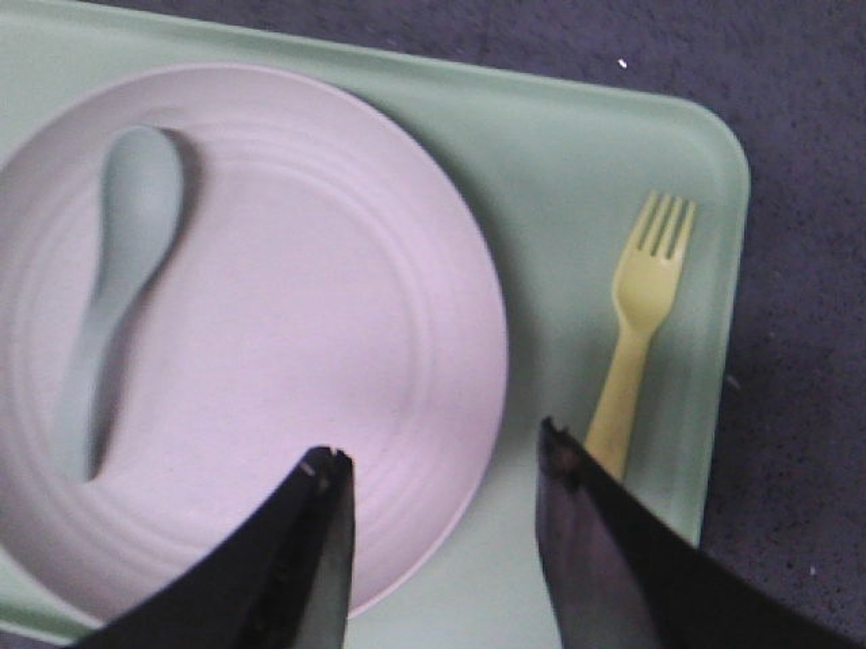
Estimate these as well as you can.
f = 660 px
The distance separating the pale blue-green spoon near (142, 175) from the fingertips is 227 millimetres.
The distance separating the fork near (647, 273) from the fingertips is 191 millimetres.
